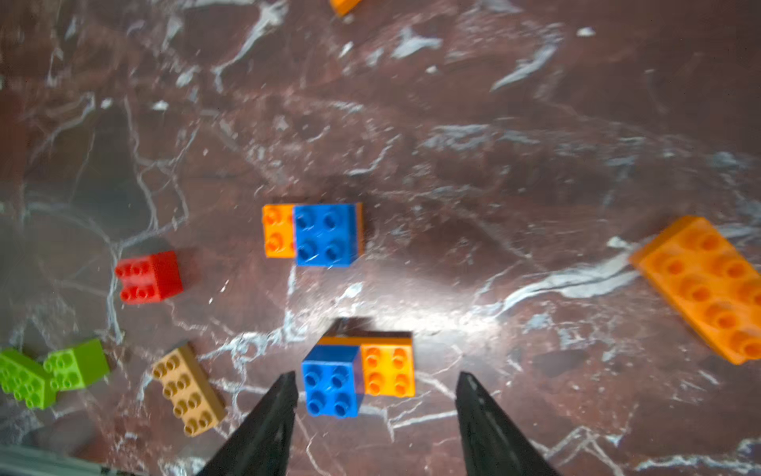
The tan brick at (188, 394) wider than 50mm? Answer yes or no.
no
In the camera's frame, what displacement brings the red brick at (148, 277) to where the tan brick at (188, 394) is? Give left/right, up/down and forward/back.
right: 15mm, then down: 89mm, then forward: 19mm
